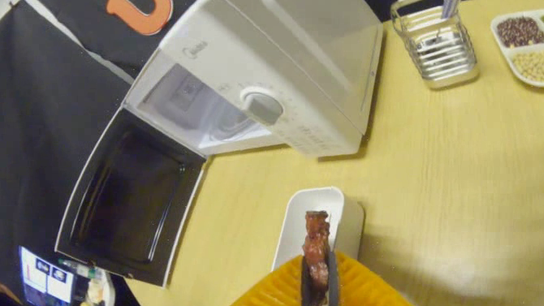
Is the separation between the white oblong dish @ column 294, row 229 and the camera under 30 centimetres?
yep
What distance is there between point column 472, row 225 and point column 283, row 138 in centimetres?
21.7 centimetres
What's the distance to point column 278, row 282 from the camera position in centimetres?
11.0 centimetres
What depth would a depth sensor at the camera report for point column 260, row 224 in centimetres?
35.9 centimetres
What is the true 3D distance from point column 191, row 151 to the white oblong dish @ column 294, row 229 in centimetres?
38.3 centimetres
